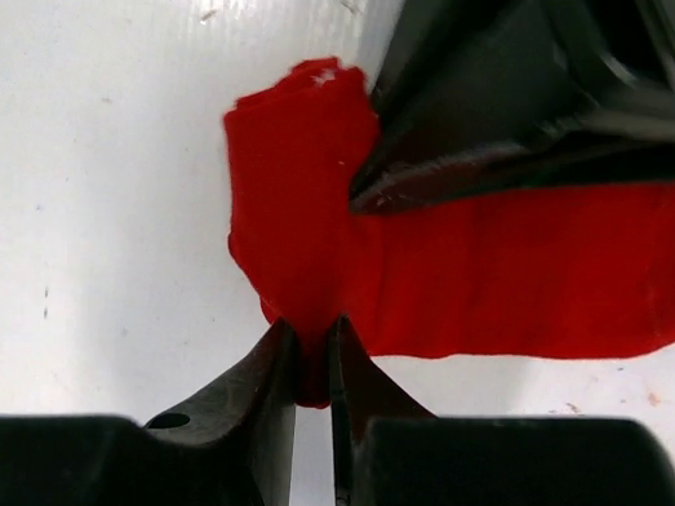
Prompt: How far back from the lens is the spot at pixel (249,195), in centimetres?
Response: The depth is 12.5 centimetres.

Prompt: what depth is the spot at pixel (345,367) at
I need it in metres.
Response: 0.102 metres or so.

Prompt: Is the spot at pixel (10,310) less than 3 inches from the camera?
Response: no

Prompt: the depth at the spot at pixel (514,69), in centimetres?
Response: Approximately 8.1 centimetres.

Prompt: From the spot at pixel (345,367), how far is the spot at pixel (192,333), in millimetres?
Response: I get 88 millimetres.

